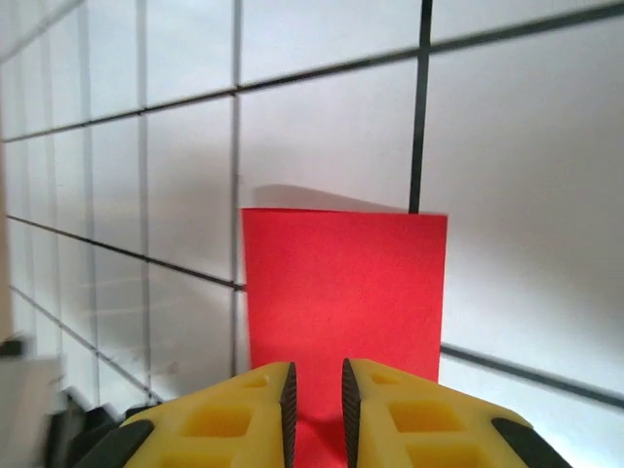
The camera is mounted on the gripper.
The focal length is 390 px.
whats closer to the camera the spot at pixel (198, 122) or the spot at pixel (554, 421) -> the spot at pixel (554, 421)
Please report the distance between the lens and the spot at pixel (623, 379). Report lengths in mm. No need to be exact. -> 100 mm
Depth to the spot at pixel (446, 143), please. Report lengths in mm. No need to be exact. -> 126 mm
camera to the spot at pixel (590, 388) distance pls
Report lengths in mm. No need to be exact. -> 105 mm
The spot at pixel (554, 421) from the spot at pixel (487, 175), distance, in mm? No need to be exact. -> 75 mm
Please estimate how far the spot at pixel (483, 15) lies from the spot at pixel (623, 379). Report lengths in mm. No need to be exact. -> 110 mm
Let me know the depth of the spot at pixel (487, 175). Report lengths in mm. No need to be exact. -> 118 mm
